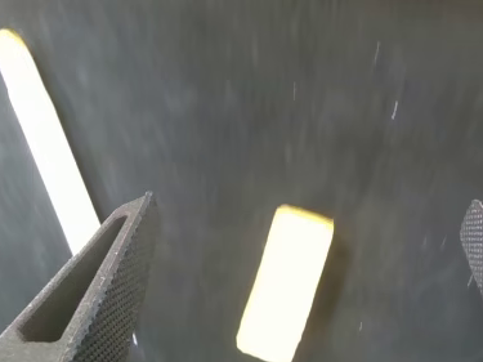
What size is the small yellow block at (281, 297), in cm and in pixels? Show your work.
True size ≈ 6.9 cm
Edges: (262, 358), (308, 212)
Apparent size = sqrt((308 - 262)^2 + (358 - 212)^2) = 153 px
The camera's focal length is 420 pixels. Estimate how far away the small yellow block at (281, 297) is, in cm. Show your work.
Distance from the camera = focal length * true size / apparent size = 420 * 6.9 / 153 = 18.9 cm
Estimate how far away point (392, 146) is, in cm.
20.2
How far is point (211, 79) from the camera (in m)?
0.209
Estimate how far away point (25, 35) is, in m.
0.218
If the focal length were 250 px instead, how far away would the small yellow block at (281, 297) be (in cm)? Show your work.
Distance from the camera = focal length * true size / apparent size = 250 * 6.9 / 153 = 11.3 cm
